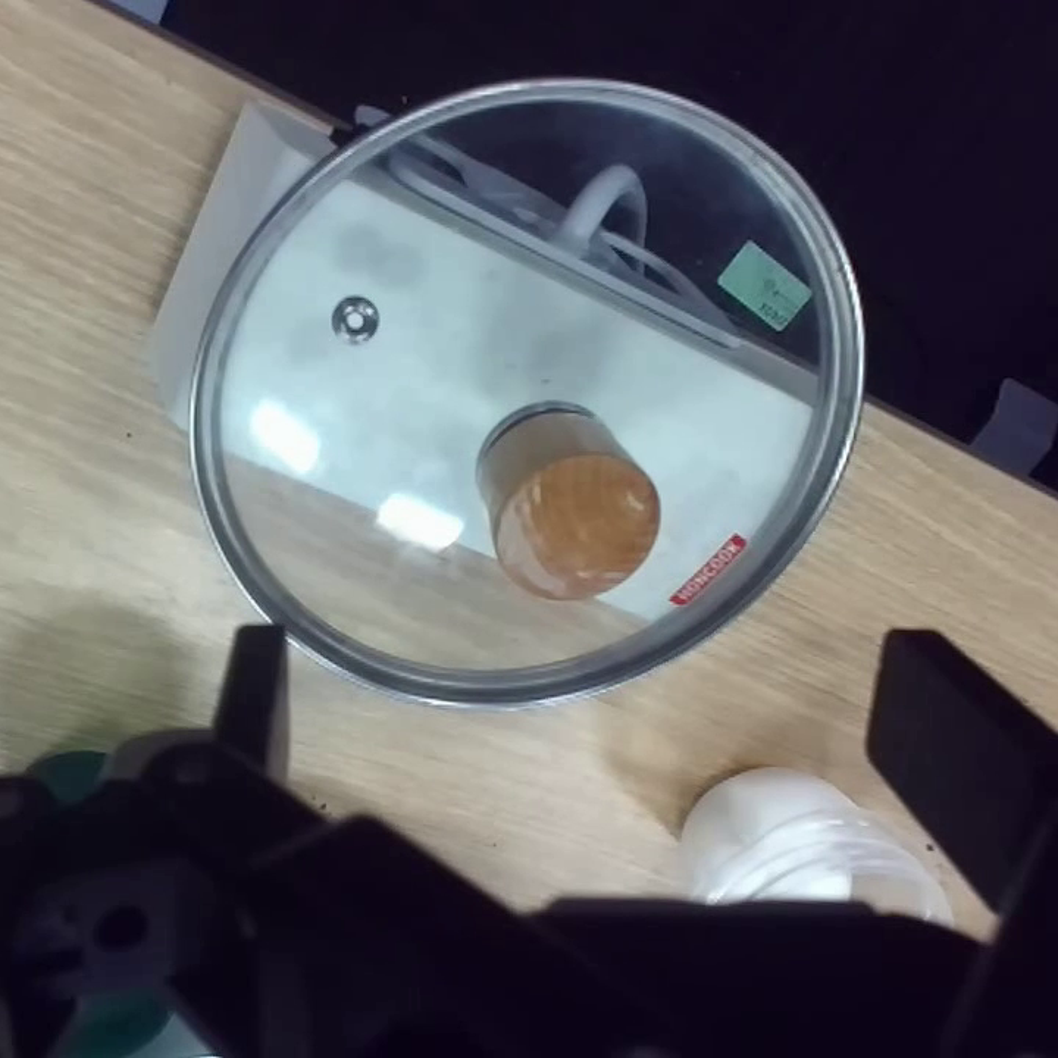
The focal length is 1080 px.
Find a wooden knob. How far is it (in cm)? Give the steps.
Location: (573, 504)
Edges: (490, 524), (650, 479)
Span in pixels = √((650 − 490)² + (524 − 479)²) = 166 px
Real span ≈ 3.6 cm
Depth = focal length × real span / span in pixels = 1080 × 3.6 / 166 = 23.4 cm
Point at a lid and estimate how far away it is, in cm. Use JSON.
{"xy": [535, 350], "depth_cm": 28.0}
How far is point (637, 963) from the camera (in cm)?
8.5
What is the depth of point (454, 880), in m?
0.09
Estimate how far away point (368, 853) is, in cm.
9.3
